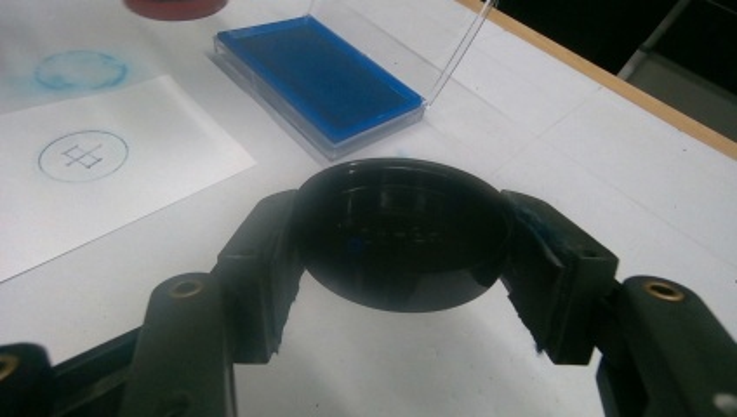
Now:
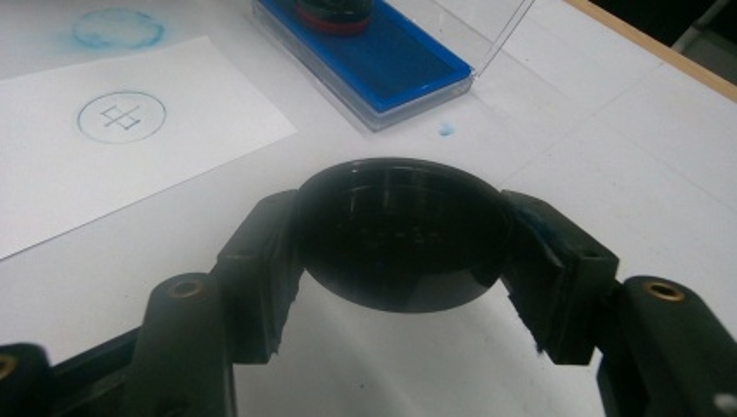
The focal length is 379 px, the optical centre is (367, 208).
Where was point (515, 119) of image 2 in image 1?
[465, 143]
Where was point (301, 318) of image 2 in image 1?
hidden
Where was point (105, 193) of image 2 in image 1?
[65, 231]
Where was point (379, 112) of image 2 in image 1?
[335, 142]
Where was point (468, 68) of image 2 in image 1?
[419, 98]
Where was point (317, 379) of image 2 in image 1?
[274, 400]
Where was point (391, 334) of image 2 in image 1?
[347, 352]
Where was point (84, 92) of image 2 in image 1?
[45, 133]
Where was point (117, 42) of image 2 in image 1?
[80, 83]
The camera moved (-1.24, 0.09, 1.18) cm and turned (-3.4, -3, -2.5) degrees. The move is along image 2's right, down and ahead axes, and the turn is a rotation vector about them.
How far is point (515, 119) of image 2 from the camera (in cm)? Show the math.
Match in image 1: (465, 143)
Lens distortion: small
With the camera's turn undone = (465, 143) rotated by (3.4, 3, 2.5) degrees = (491, 123)
Shift in x = 491 − 515 = -24 px
Pixels from centre = 491 − 367 = 124 px
Depth = (focal length × move right − pixels from centre × move ahead) / shift = (379 × (-1.24) − 124 × 1.18) / (-24) = (-469.96 − 146.32) / (-24) = -616.28 / (-24) = 25.7 cm
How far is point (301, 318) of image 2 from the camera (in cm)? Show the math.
Match in image 1: hidden, so can't triangulate
Depth by eye ≈ 14.8 cm
